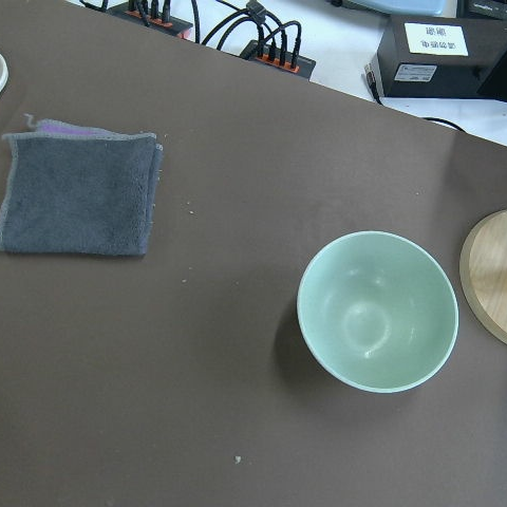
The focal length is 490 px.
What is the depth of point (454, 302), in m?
0.407
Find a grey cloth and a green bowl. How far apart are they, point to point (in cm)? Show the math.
Grey cloth: pixel (81, 189), depth ≈ 44.1 cm
Green bowl: pixel (377, 306), depth ≈ 44.3 cm
Offset in the image plane ≈ 28.8 cm
Depth offset = 44.3 − 44.1 = 0.2 cm
Straight-line distance = √(offset in the image plane² + depth offset²) = √(28.8² + 0.2²) = 28.8 cm
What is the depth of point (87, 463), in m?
0.373
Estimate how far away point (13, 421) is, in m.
0.374
